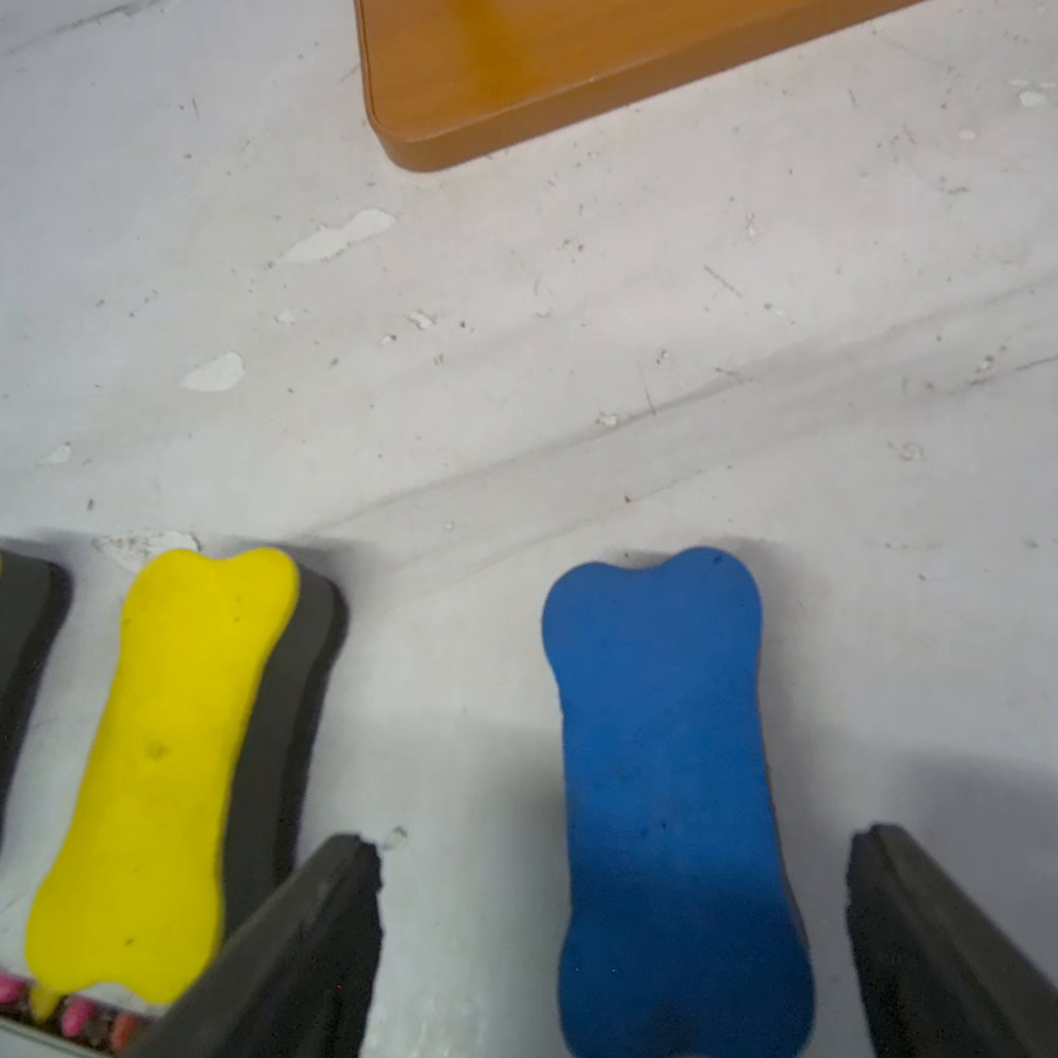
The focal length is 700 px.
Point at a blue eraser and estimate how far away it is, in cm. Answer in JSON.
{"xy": [684, 969], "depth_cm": 9.8}
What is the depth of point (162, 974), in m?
0.11
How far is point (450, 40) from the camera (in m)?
0.20
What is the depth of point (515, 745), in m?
0.14
